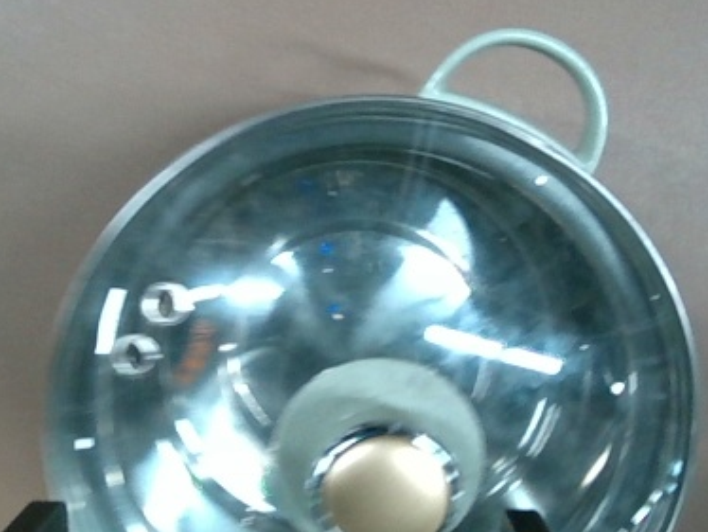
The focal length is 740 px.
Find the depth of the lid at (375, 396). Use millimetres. Close to 222 millimetres.
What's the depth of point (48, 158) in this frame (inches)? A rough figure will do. Estimated at 15 inches.
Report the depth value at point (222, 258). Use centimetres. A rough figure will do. Around 30 centimetres.
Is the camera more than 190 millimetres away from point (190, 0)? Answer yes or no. yes
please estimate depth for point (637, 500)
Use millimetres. Depth: 296 millimetres.
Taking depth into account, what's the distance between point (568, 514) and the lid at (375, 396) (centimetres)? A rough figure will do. I get 14 centimetres.
